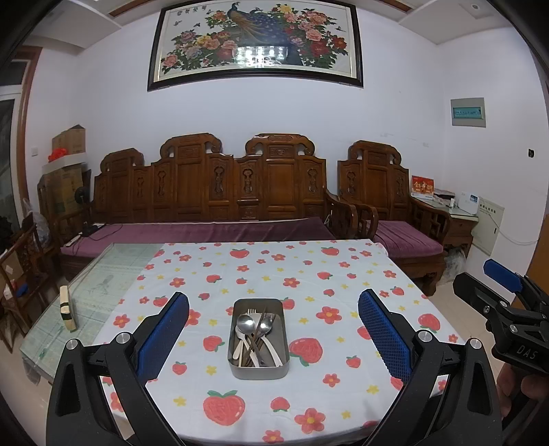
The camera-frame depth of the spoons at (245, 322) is 450 mm.
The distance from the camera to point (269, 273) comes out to 731 mm.
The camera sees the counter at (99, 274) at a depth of 641 mm.
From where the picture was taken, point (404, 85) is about 1309 mm away.
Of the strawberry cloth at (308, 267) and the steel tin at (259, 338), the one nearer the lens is the steel tin.
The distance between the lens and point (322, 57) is 1231 mm.
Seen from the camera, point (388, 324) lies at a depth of 76 mm.
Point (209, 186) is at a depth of 1516 mm.
